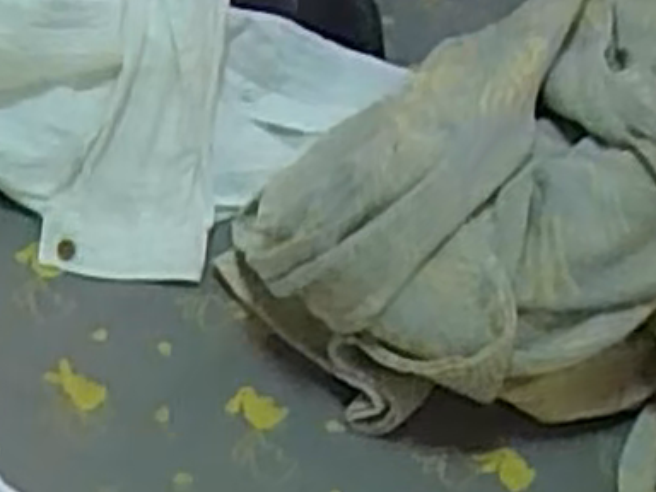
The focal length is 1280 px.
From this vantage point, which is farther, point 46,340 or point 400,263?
point 46,340

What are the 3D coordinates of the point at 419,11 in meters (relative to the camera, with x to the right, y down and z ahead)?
(0.079, -0.204, 1.110)

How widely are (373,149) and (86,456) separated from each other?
253 mm

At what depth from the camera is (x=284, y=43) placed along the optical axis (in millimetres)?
971

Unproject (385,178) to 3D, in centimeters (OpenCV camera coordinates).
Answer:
(3.2, -3.8, 72.4)

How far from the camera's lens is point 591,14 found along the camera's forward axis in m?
0.87

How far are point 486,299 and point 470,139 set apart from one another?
0.311 ft

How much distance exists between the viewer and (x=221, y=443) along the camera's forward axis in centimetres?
78.4

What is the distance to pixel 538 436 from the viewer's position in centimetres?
79.9

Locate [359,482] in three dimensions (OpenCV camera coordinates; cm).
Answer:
(1.8, 14.0, 76.8)

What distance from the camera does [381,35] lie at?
1076mm

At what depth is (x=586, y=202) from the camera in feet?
2.43

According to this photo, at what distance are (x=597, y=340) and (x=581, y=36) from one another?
0.24m

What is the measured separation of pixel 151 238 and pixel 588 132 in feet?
0.98

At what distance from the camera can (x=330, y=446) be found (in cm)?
78.5

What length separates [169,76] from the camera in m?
0.91

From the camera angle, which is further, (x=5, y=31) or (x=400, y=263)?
(x=5, y=31)

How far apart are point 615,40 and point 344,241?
293 mm

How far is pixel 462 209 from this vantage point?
735 mm

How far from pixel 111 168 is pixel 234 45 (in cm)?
14.5
